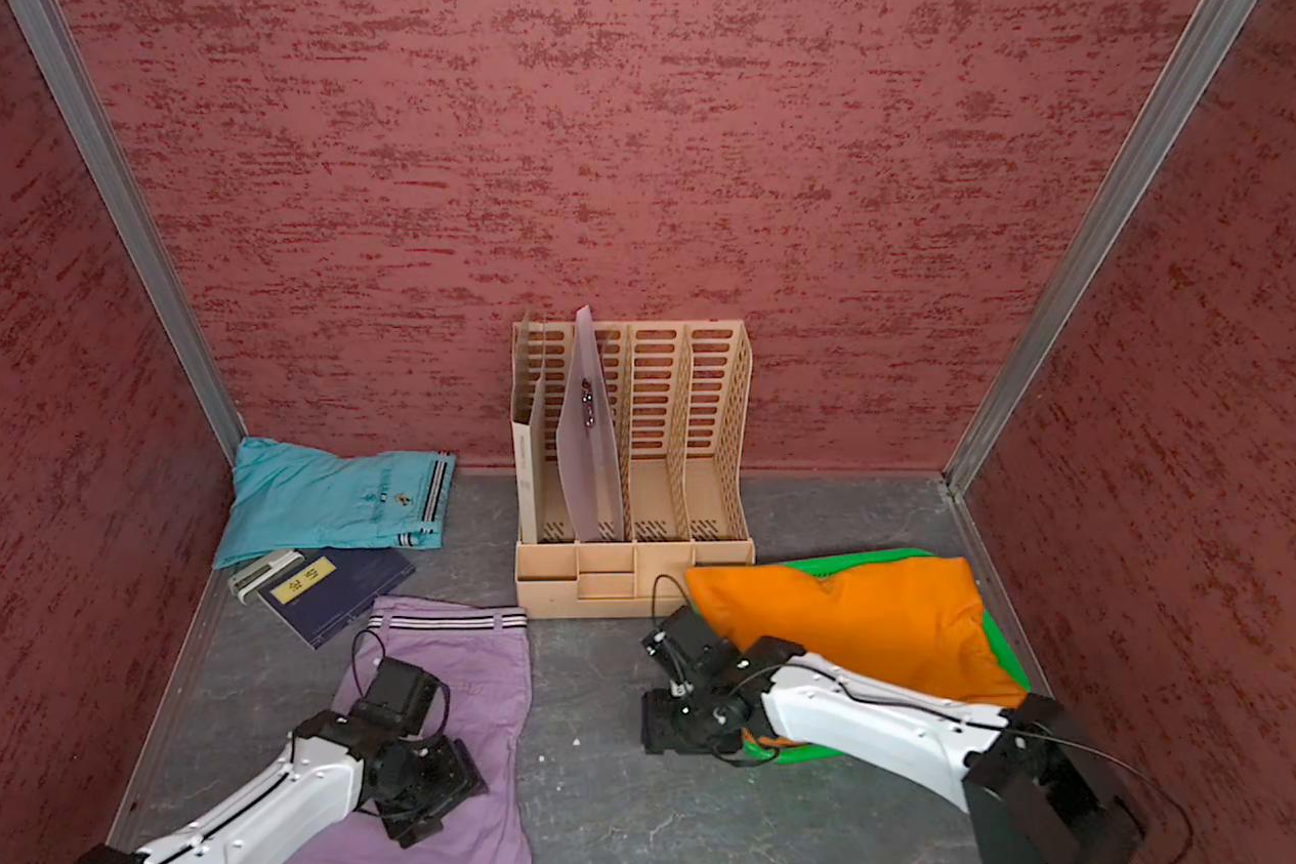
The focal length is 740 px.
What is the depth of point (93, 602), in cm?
86.9
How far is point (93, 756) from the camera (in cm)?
87.4
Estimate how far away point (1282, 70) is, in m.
0.708
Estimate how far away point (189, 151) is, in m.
0.870
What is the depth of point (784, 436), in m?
1.216
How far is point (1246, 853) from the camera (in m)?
0.745
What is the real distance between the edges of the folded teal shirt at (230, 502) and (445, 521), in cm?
35.5
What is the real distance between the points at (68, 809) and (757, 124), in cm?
109.2
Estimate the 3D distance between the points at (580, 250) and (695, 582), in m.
0.453
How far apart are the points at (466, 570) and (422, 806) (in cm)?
41.7
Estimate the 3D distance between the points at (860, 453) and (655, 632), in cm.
70.0
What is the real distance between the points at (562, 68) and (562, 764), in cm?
79.7
